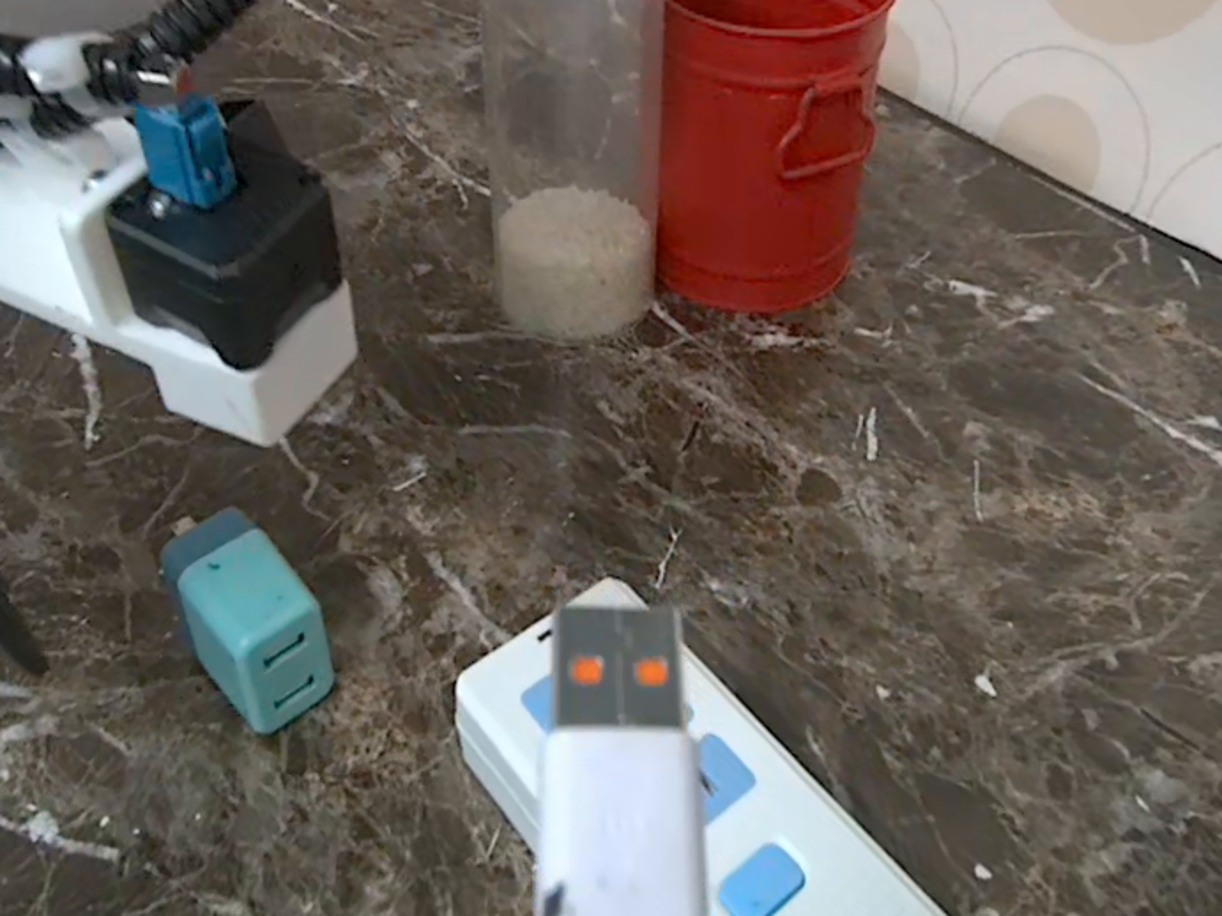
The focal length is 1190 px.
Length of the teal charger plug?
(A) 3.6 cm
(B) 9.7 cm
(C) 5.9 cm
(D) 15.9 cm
C
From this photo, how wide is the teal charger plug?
3.4 cm
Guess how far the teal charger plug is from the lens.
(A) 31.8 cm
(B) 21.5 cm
A
